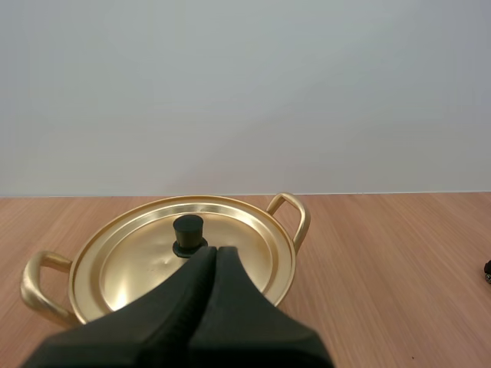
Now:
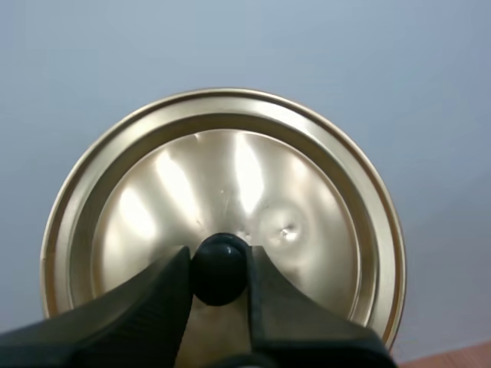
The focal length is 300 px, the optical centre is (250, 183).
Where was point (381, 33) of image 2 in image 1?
out of view
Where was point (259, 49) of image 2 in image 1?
out of view
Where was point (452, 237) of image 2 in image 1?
[456, 25]
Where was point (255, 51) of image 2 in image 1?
out of view
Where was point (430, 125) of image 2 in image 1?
out of view
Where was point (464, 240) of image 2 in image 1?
[468, 34]
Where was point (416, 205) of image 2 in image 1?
out of view
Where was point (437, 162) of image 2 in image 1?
out of view
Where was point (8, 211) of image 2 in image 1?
out of view
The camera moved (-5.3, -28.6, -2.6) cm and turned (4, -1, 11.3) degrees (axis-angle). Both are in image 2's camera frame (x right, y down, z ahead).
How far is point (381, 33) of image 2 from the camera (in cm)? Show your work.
Match in image 1: out of view, so can't triangulate
Estimated depth ≈ 27.1 cm
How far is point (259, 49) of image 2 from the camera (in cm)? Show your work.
Match in image 1: out of view, so can't triangulate
Estimated depth ≈ 25.8 cm
